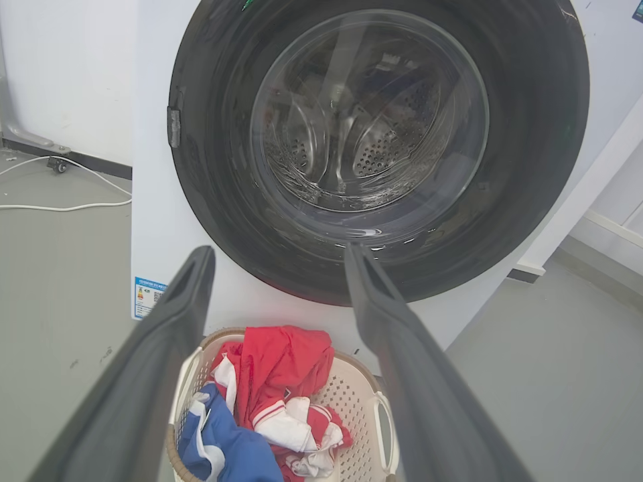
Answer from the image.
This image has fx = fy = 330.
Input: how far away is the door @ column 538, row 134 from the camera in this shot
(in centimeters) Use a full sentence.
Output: From the lens, the door @ column 538, row 134 is about 39.0 cm away.
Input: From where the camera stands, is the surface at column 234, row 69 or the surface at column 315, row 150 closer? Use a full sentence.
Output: In the depth comparison of the surface at column 234, row 69 and the surface at column 315, row 150, the closer one is the surface at column 234, row 69.
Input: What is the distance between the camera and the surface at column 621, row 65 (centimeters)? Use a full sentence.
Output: By my estimate, the surface at column 621, row 65 is 38.6 cm from the camera.
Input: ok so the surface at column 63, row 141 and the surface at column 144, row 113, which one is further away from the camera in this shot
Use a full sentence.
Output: Seen from the camera, of the surface at column 63, row 141 and the surface at column 144, row 113 the further one is the surface at column 63, row 141.
